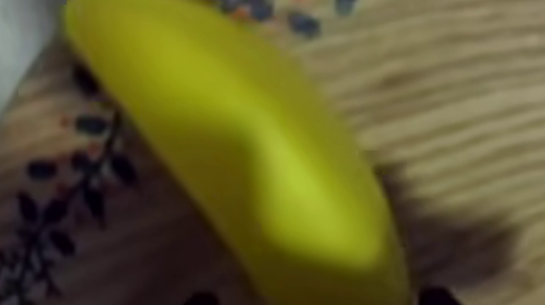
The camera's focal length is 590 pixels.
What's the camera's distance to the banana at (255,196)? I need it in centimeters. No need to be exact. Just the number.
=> 10
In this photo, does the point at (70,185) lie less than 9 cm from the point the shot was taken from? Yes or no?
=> no
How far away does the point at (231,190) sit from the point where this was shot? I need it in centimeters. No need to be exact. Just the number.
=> 10
